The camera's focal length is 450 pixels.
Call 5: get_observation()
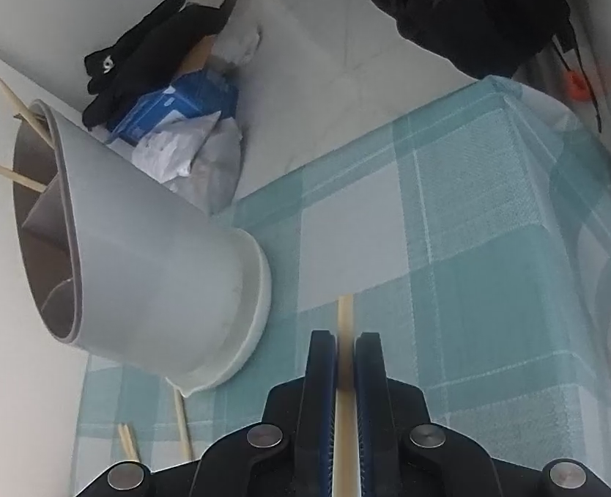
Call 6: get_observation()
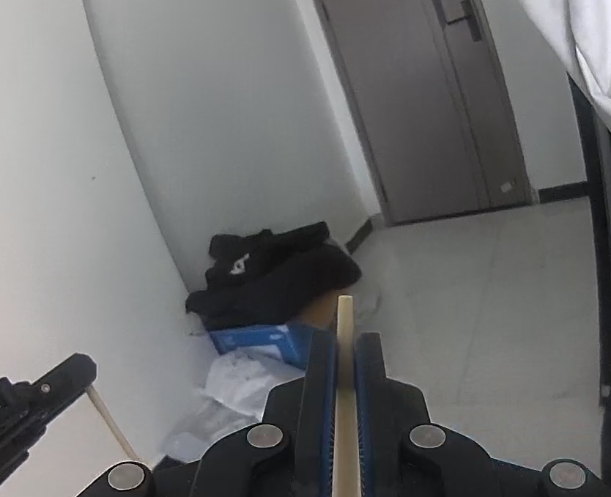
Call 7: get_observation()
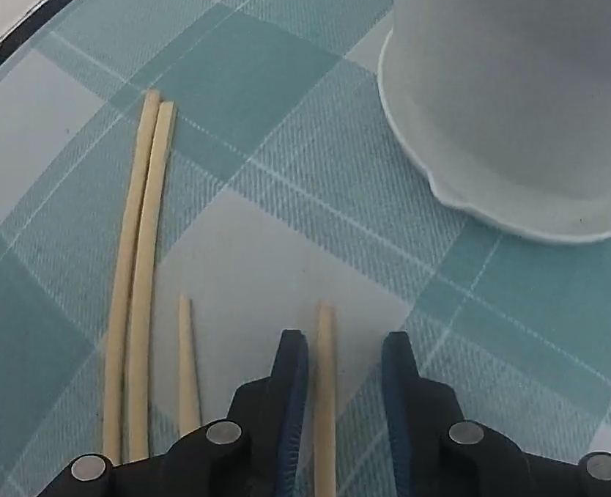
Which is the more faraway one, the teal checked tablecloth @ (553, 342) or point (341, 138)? point (341, 138)
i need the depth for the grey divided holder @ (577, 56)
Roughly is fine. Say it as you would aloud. sixty-five millimetres
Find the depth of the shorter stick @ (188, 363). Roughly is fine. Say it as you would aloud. one hundred twenty-seven millimetres
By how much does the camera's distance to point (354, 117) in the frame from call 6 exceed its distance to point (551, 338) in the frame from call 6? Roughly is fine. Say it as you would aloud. one thousand one hundred ninety-two millimetres
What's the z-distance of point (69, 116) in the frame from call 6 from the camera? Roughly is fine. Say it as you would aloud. one thousand forty-three millimetres
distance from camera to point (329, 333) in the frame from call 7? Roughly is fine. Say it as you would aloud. one hundred twenty-eight millimetres
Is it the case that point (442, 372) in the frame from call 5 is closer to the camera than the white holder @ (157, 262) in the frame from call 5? yep
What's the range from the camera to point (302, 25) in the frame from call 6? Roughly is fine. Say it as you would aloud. two thousand one hundred seventy-three millimetres
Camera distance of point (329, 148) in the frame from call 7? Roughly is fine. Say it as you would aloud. one hundred fifty-one millimetres
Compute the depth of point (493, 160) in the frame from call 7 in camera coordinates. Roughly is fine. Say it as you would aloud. one hundred eight millimetres
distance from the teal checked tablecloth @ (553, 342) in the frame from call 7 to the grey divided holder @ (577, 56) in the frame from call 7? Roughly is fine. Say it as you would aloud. eighty-eight millimetres
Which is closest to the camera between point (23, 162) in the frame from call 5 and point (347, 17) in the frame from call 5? point (23, 162) in the frame from call 5
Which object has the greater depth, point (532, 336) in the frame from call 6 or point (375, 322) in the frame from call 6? point (375, 322) in the frame from call 6
